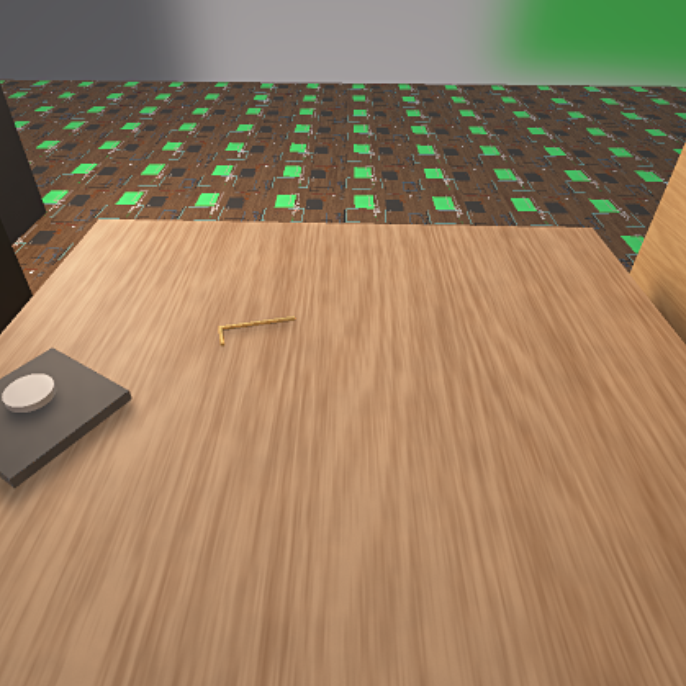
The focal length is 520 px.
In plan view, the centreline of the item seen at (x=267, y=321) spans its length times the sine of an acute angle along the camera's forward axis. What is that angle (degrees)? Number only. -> 14
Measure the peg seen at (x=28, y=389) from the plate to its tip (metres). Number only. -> 0.007
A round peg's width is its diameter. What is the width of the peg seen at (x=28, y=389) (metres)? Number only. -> 0.040
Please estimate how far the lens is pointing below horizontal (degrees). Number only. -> 39
